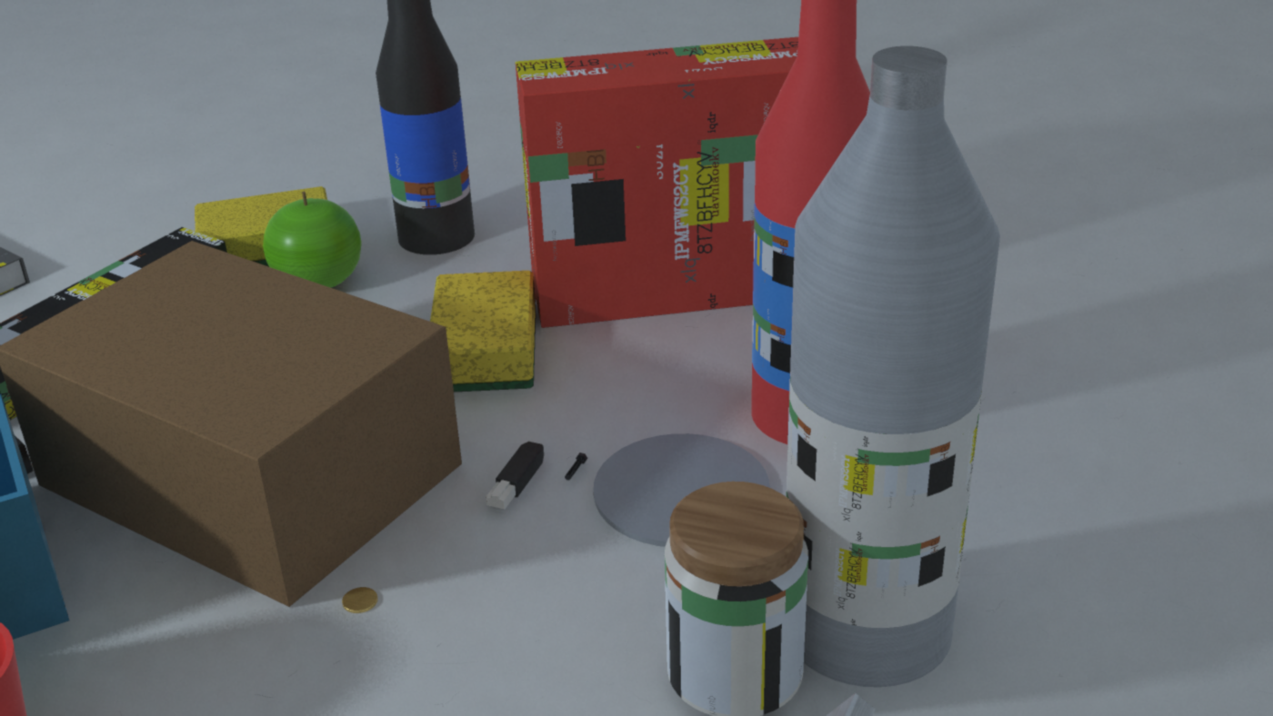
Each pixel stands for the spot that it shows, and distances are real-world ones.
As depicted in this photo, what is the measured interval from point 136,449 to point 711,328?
1.305ft

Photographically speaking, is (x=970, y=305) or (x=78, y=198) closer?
(x=970, y=305)

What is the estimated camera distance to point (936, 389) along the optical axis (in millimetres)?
626

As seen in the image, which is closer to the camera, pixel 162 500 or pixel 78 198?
pixel 162 500

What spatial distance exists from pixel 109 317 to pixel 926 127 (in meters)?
0.505

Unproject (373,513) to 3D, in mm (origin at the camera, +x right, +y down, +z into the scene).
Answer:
(-149, 88, 822)

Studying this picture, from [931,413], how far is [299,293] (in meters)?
0.410

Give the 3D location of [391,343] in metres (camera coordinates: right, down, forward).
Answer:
(-0.138, -0.008, 0.817)

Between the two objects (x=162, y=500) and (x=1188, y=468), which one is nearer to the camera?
(x=162, y=500)

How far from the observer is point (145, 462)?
31.21 inches

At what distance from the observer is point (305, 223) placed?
1031 mm

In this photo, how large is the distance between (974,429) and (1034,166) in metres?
0.607

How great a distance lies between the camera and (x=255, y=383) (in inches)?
30.94

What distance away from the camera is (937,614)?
2.320ft

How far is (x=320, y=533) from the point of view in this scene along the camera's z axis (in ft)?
2.580

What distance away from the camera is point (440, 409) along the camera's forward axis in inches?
33.44

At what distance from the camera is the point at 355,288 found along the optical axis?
1071 mm
